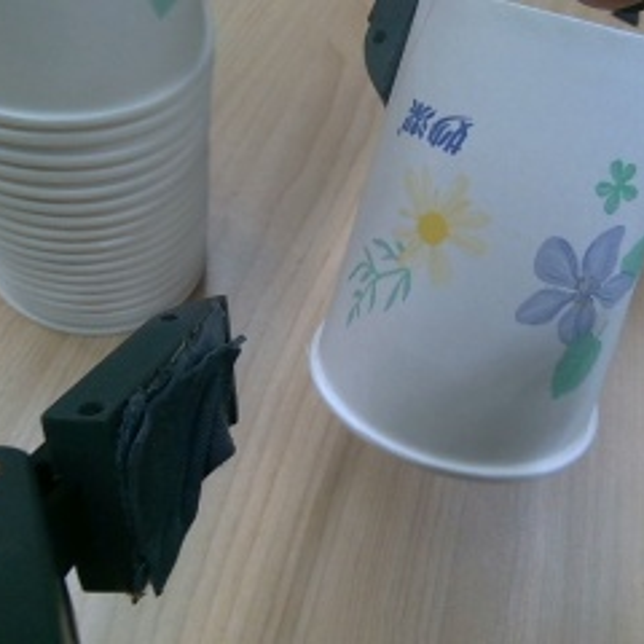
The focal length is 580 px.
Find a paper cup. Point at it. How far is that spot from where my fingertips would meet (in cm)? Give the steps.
Where the fingertips would meet: pixel (454, 332), depth ≈ 11.2 cm
Paper cup: pixel (543, 105), depth ≈ 9.0 cm
Ahead = object depth − fingertip depth = 9.0 − 11.2 = -2.2 cm
Right of the fingertips ≈ 1.2 cm
Down from the fingertips ≈ -3.5 cm
Distance = √(ahead² + right² + down²) = √((-2.2)² + 1.2² + (-3.5)²) = 4.3 cm
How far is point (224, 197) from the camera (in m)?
0.241
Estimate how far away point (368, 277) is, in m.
0.112
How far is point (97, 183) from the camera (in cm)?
14.1
